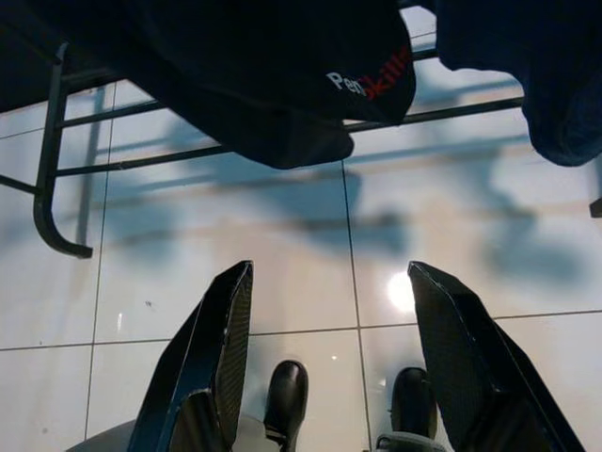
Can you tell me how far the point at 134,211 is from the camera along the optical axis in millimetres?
883

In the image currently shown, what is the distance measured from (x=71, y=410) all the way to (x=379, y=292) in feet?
2.262

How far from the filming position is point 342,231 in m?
0.735

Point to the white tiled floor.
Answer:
(283, 273)

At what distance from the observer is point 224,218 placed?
817 mm

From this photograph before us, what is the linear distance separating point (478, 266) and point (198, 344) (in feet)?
2.200

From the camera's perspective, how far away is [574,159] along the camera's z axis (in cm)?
35.9

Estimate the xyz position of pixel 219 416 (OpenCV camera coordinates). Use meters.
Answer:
(-0.015, 0.037, 0.072)

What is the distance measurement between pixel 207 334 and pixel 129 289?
85.4cm

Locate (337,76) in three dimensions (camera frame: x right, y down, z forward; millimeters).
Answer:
(27, -108, 283)

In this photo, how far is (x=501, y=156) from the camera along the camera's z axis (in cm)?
69.0

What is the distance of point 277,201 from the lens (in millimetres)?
792

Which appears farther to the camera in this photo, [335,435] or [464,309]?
[335,435]

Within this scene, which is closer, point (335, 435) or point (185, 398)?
point (185, 398)

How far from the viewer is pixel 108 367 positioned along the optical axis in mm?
810

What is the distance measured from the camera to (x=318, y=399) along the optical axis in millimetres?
671

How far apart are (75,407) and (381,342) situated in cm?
65.5

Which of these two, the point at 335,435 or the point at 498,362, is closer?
the point at 498,362
